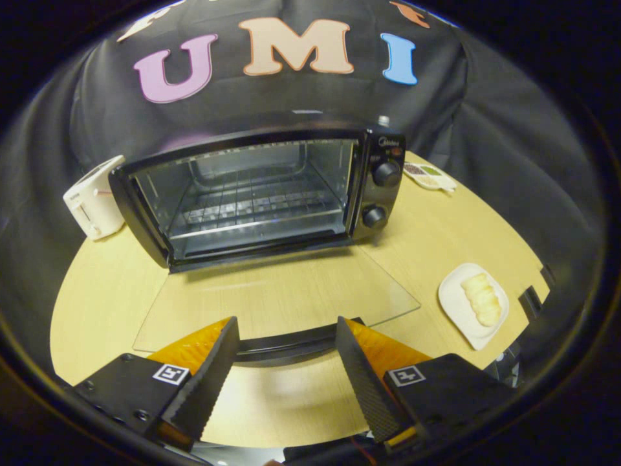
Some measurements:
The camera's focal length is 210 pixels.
Which would the camera see as farther away: the plate at (453,304) or the toaster oven at (259,194)?
The toaster oven
When you look at this picture and think about how far things are from the camera, which would you say is nearer, the surface at (317,243) or the surface at (383,330)?
The surface at (383,330)
Estimate the distance from the camera to the surface at (148,314). (in inches) No need to be exact.
8 in
The toaster oven at (259,194) from the surface at (171,318), distance? (in inches) No need to be exact.
11 in
I want to know how far the surface at (319,133) is from the camera. (in inches) No need to be exact.
8 in
please estimate depth for the surface at (171,318)
(in inches) No need to be exact.
8 in
Please tell me the depth of the surface at (121,286) as seen from the camera. (in inches) No need to be exact.
9 in
